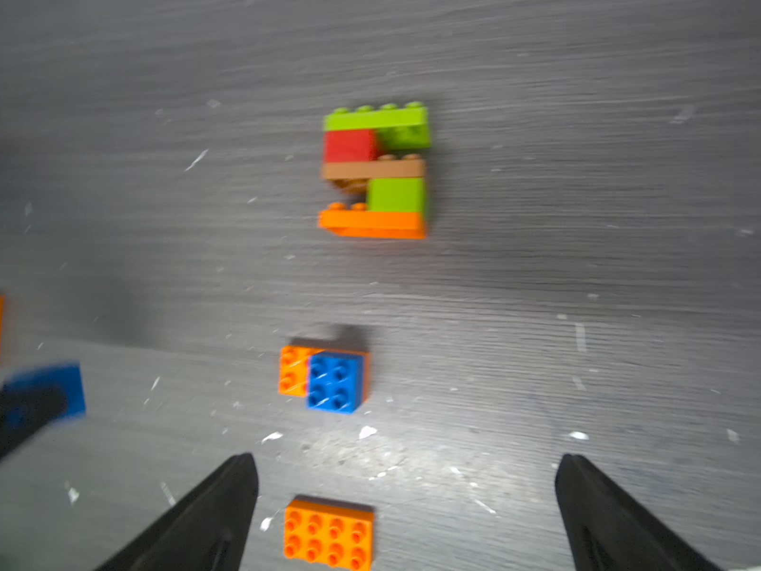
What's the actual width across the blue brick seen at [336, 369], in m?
The span of the blue brick seen at [336, 369] from edge to edge is 0.034 m.
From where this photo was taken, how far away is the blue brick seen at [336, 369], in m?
The camera is separated from the blue brick seen at [336, 369] by 0.196 m.
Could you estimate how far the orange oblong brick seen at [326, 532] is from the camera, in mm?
The z-distance from the camera to the orange oblong brick seen at [326, 532] is 220 mm.
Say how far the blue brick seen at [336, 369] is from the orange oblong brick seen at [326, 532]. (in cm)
The orange oblong brick seen at [326, 532] lies at a distance from the blue brick seen at [336, 369] of about 11.4 cm.
